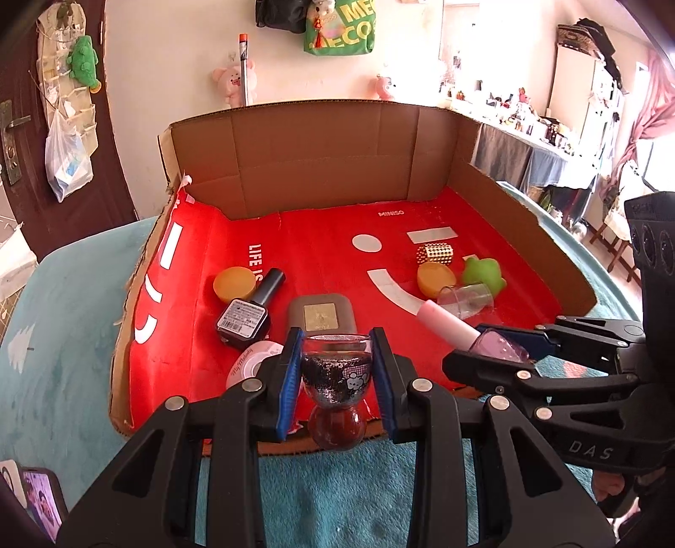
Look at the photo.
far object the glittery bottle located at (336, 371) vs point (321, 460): Point (321, 460).
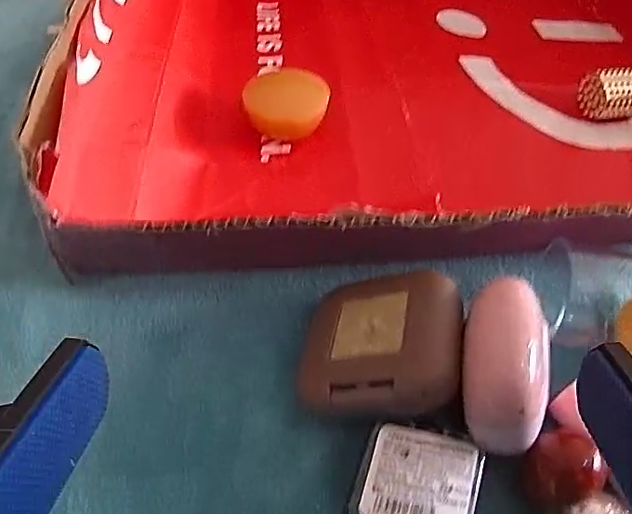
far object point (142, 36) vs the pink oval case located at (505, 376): Point (142, 36).
